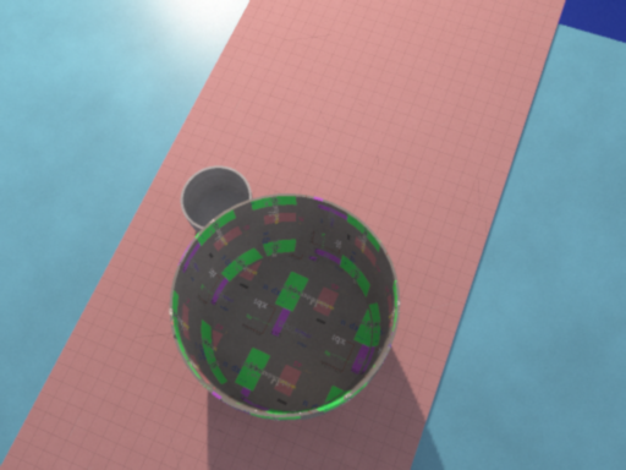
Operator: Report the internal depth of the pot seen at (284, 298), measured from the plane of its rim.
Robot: 79 mm
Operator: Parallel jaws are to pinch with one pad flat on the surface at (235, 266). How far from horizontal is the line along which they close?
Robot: 16 deg
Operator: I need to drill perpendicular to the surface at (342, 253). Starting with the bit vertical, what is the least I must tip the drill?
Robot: 76 deg
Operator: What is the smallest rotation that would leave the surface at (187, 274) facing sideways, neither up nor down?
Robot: 3 deg
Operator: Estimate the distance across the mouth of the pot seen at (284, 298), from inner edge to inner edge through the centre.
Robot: 137 mm
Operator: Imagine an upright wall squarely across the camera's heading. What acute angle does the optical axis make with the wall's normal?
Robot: 69 deg
